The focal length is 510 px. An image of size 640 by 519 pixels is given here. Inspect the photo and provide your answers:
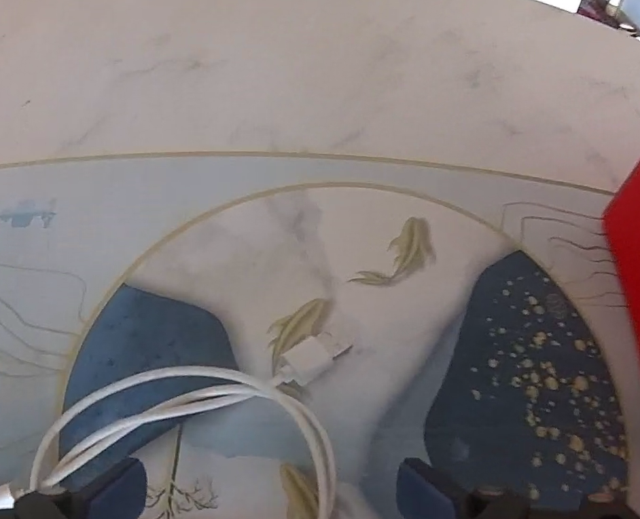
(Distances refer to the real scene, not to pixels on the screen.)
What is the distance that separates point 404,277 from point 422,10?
27.4cm

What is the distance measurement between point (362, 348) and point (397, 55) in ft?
0.734

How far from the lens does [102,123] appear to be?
0.266 metres

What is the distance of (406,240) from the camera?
234 mm

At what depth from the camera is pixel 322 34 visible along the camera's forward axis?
1.107ft

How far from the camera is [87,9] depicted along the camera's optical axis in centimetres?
35.6

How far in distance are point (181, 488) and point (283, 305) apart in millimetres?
84

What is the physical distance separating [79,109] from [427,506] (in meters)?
0.282

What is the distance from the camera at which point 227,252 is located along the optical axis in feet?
0.722

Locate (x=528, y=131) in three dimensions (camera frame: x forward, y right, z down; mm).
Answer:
(299, 133, -86)

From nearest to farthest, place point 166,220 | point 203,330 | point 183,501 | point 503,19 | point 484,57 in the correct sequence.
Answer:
point 183,501, point 203,330, point 166,220, point 484,57, point 503,19

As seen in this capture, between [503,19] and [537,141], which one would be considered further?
[503,19]

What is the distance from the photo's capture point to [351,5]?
371 millimetres

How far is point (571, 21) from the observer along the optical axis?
426mm

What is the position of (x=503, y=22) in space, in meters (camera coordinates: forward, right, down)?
(0.392, 0.162, -0.215)

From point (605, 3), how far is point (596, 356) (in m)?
2.953

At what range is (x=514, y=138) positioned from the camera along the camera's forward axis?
29.1cm

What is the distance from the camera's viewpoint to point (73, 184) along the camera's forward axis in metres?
0.238

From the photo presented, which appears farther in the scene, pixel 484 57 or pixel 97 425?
pixel 484 57

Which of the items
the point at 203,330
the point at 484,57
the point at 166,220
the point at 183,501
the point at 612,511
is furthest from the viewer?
the point at 484,57

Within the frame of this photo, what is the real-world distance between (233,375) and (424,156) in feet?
0.527

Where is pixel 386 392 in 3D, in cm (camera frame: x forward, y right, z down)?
(18.9, 2.6, 5.0)

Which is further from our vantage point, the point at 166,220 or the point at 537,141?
the point at 537,141
